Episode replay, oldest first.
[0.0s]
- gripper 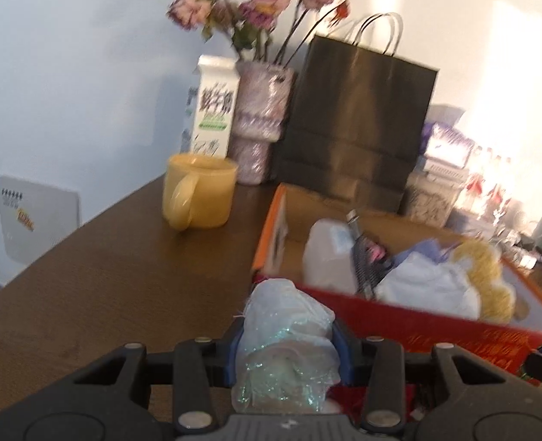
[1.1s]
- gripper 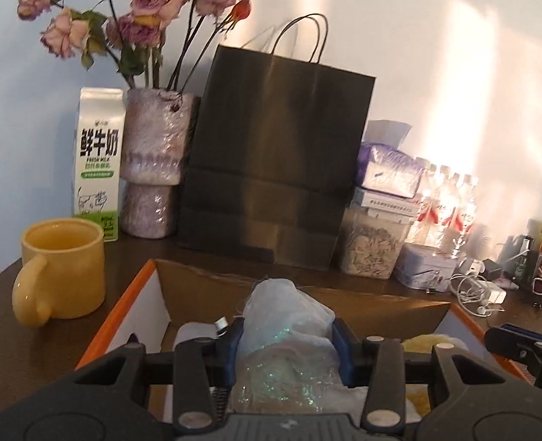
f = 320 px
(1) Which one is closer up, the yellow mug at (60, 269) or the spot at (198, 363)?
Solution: The spot at (198, 363).
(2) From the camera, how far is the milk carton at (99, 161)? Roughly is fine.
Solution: ~422 millimeters.
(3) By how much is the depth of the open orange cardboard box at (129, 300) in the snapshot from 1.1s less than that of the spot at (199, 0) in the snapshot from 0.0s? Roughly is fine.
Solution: 216 millimeters.
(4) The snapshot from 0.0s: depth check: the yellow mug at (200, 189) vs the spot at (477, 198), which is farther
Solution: The spot at (477, 198).
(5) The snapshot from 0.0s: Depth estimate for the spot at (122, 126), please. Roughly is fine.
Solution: ~746 millimeters.
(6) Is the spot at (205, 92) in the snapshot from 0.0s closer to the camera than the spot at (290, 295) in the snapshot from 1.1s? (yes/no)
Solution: No.
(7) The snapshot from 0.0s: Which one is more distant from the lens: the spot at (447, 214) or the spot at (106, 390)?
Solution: The spot at (447, 214).
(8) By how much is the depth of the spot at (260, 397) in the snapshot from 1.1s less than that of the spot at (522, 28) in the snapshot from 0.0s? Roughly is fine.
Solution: 422 millimeters.
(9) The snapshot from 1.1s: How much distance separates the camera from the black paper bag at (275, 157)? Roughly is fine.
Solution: ~492 millimeters.
